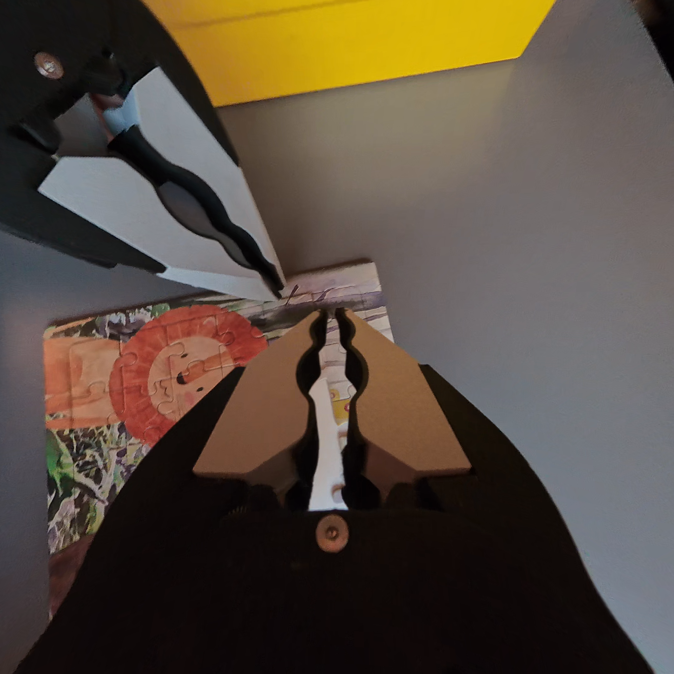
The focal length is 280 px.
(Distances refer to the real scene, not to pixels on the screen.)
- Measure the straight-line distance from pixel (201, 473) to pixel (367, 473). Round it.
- 0.04 meters
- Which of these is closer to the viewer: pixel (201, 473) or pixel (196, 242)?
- pixel (201, 473)
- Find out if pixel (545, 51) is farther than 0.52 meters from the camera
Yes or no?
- no
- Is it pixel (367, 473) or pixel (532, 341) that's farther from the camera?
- pixel (532, 341)
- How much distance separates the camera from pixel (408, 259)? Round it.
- 0.18 meters
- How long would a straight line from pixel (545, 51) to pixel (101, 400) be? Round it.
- 0.39 meters
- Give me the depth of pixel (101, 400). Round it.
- 0.17 meters
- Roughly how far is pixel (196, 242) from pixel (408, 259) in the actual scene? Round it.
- 0.12 meters
